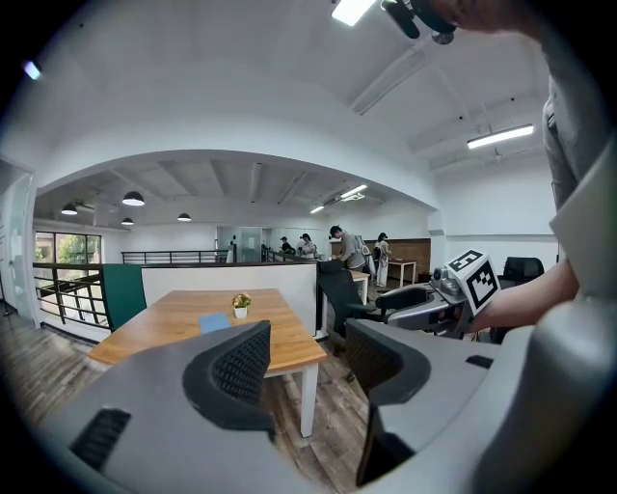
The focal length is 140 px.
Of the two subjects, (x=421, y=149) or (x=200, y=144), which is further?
(x=421, y=149)

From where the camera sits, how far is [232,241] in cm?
573.2

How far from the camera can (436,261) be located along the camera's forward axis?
3.06 meters

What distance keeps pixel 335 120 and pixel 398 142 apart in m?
1.57

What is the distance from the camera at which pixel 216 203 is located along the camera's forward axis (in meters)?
5.36

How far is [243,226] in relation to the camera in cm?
577.8

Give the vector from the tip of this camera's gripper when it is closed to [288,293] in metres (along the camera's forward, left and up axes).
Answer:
(1.377, 0.197, -0.432)

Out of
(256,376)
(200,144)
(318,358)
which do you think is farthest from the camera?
(200,144)

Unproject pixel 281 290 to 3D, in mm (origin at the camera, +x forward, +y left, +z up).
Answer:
(1455, 265, -445)

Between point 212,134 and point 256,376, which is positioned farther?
point 212,134

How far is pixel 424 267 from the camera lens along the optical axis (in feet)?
11.22

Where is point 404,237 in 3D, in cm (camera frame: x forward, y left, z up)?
(401.7, -304.4, 31.6)

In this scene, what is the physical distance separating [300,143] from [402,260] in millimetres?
4219

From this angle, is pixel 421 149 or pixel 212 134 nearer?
pixel 212 134

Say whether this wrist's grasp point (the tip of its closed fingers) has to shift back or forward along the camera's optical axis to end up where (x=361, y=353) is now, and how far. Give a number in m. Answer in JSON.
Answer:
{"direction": "back", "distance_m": 0.040}

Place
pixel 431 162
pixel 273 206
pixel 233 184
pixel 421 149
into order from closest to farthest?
1. pixel 421 149
2. pixel 431 162
3. pixel 233 184
4. pixel 273 206

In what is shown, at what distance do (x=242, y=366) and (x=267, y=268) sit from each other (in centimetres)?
139.1

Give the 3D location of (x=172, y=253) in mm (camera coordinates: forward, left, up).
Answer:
(4798, 5638, -223)

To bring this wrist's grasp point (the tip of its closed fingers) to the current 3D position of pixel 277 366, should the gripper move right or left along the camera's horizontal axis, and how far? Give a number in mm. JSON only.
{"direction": "left", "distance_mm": 113}

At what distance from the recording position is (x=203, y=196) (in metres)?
5.15

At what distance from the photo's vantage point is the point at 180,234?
16.252 feet

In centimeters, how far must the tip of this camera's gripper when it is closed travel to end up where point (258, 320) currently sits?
79.1

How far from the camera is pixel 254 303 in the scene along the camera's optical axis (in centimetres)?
100.5

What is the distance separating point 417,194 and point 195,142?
380.6cm

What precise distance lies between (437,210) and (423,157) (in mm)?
1381

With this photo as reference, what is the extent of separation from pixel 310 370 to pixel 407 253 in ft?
15.38

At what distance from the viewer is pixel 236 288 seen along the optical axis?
1.29 metres
